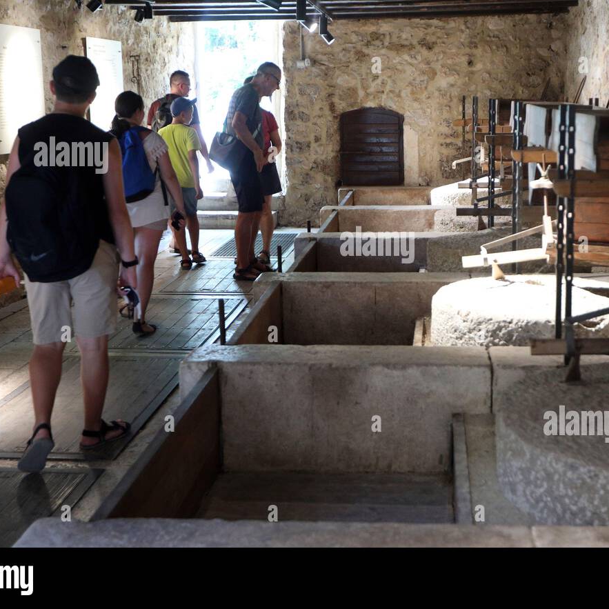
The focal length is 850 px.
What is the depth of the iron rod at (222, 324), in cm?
386.7
